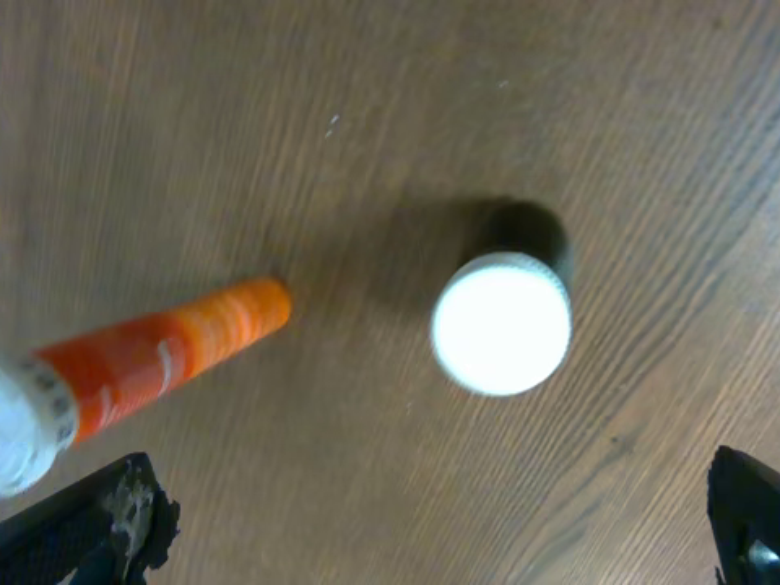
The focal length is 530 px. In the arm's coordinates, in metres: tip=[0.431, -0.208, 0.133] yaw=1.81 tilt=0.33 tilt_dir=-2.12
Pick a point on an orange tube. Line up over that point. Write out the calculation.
Orange tube: pixel (130, 359)
Going straight down, the gripper lands at: (490, 311)
Error right in the image ≈ -0.093 m
Error up in the image ≈ 0.003 m
Image right, in the arm's axes = (cos(yaw), sin(yaw)) = (cos(1.81), sin(1.81)) = (-0.237, 0.972)
Image up, in the arm's axes = (-sin(yaw), cos(yaw)) = (-0.972, -0.237)
Move = error right * image right + error up * image up = -0.093 * (-0.237, 0.972) + 0.003 * (-0.972, -0.237) = (0.019, -0.091) m
New position = tip + move = (0.431, -0.208) + (0.019, -0.091) = (0.450, -0.299) m
Length of the move = sqrt(0.019^2 + (-0.091)^2) = 0.093 m
Lined up already (within 0.02 m)? 0.093 >= 0.02, so no
